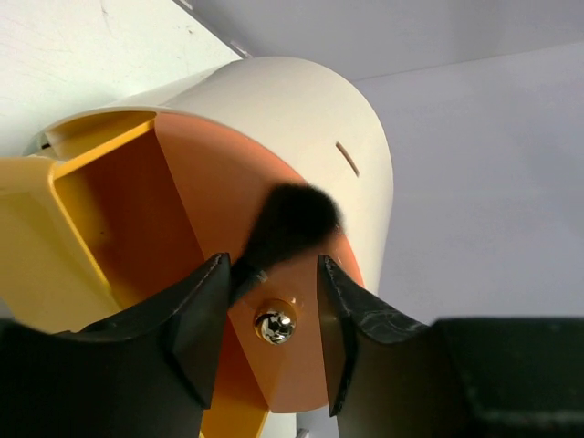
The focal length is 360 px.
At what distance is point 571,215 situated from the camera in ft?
1.96

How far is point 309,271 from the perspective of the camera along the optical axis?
0.568ft

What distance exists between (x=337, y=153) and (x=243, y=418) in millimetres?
195

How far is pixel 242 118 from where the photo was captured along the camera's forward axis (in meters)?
0.16

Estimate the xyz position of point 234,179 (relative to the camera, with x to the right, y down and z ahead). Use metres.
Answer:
(-0.023, -0.019, 0.158)

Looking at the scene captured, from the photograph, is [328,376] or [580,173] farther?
[580,173]

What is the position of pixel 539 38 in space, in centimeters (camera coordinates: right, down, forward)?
(42.7, -30.8, 59.4)

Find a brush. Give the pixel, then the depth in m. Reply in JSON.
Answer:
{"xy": [292, 224], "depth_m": 0.163}

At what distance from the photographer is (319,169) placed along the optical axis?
17.0 centimetres

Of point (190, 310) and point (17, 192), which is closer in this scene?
point (190, 310)

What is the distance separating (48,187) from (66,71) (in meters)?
0.24

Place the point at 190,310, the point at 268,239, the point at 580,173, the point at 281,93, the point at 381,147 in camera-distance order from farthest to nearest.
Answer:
1. the point at 580,173
2. the point at 381,147
3. the point at 281,93
4. the point at 268,239
5. the point at 190,310

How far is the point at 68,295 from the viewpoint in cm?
14.8

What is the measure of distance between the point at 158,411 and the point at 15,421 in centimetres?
3.9

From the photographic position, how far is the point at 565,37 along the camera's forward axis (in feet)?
1.95

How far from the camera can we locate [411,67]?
26.93 inches

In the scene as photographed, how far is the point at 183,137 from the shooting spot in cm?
15.5

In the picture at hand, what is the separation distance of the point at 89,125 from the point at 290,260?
12.0 cm
